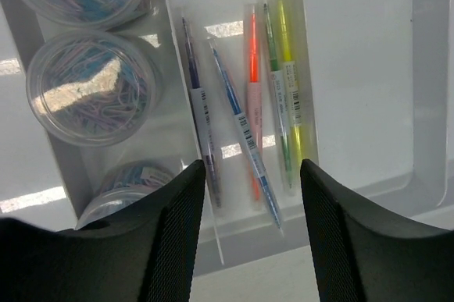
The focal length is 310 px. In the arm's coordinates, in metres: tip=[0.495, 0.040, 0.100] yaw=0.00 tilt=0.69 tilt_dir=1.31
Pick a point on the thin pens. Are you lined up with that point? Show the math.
Thin pens: at (254, 86)
Going straight down, the gripper lands at: (232, 124)
Offset right in the image: about 0.016 m
Offset up in the image: about 0.027 m
Image right, in the arm's axes = (cos(yaw), sin(yaw)) = (cos(0.00), sin(0.00)) = (1.000, 0.000)
Image up, in the arm's axes = (-sin(yaw), cos(yaw)) = (0.000, 1.000)
Move = offset right * image right + offset up * image up = 0.016 * (1.000, 0.000) + 0.027 * (0.000, 1.000) = (0.016, 0.027) m
New position = tip + move = (0.495, 0.040) + (0.016, 0.027) = (0.511, 0.067) m
Length of the move = sqrt(0.016^2 + 0.027^2) = 0.031 m
Lined up (within 0.02 m)? 0.031 >= 0.02, so no
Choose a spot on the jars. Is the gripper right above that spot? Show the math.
Jars: at (90, 86)
Going straight down, the gripper lands at: (232, 124)
Offset right in the image: about -0.079 m
Offset up in the image: about 0.034 m
Image right, in the arm's axes = (cos(yaw), sin(yaw)) = (cos(0.00), sin(0.00)) = (1.000, 0.000)
Image up, in the arm's axes = (-sin(yaw), cos(yaw)) = (0.000, 1.000)
Move = offset right * image right + offset up * image up = -0.079 * (1.000, 0.000) + 0.034 * (0.000, 1.000) = (-0.079, 0.034) m
New position = tip + move = (0.495, 0.040) + (-0.079, 0.034) = (0.416, 0.074) m
Length of the move = sqrt((-0.079)^2 + 0.034^2) = 0.086 m
Lined up (within 0.02 m)? 0.086 >= 0.02, so no
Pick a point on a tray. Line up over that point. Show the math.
Tray: at (437, 86)
Going straight down, the gripper lands at: (232, 124)
Offset right in the image: about 0.160 m
Offset up in the image: about 0.026 m
Image right, in the arm's axes = (cos(yaw), sin(yaw)) = (cos(0.00), sin(0.00)) = (1.000, 0.000)
Image up, in the arm's axes = (-sin(yaw), cos(yaw)) = (0.000, 1.000)
Move = offset right * image right + offset up * image up = 0.160 * (1.000, 0.000) + 0.026 * (0.000, 1.000) = (0.160, 0.026) m
New position = tip + move = (0.495, 0.040) + (0.160, 0.026) = (0.655, 0.066) m
Length of the move = sqrt(0.160^2 + 0.026^2) = 0.162 m
Already lined up (within 0.02 m)? 0.162 >= 0.02, so no
